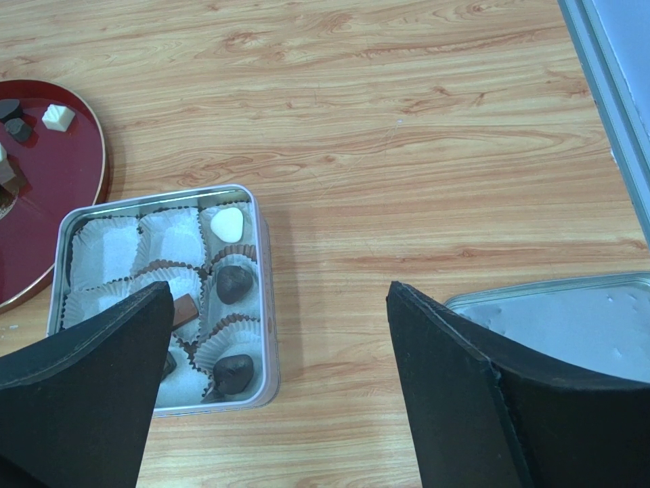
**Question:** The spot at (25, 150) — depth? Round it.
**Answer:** I'd say 19 in.

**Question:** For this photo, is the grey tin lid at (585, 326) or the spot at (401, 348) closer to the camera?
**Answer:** That would be the spot at (401, 348).

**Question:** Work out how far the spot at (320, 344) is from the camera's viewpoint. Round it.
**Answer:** I'd estimate 15 in.

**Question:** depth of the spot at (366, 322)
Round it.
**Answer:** The camera is 15 in from the spot at (366, 322).

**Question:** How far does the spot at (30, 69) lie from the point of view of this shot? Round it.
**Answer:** Around 21 in.

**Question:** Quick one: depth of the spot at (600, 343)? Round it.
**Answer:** About 14 in from the camera.

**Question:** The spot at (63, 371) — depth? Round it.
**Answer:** Estimated at 3 in.

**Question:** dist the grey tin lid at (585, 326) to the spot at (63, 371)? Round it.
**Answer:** I'd say 15 in.

